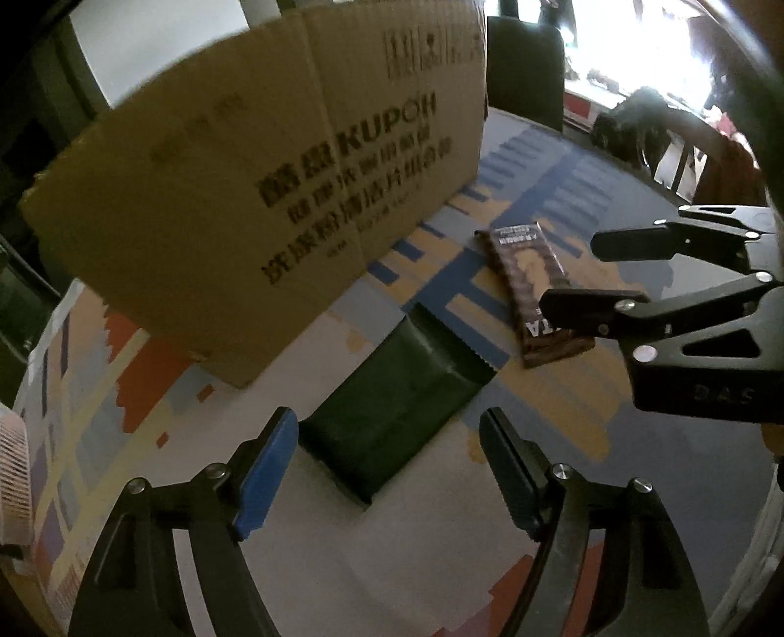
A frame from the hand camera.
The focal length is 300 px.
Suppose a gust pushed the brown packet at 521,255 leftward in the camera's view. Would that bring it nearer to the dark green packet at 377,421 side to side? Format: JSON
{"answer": "yes"}
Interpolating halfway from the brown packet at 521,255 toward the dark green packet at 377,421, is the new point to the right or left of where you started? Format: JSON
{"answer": "left"}
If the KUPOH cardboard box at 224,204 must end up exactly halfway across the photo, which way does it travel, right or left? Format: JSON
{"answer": "right"}
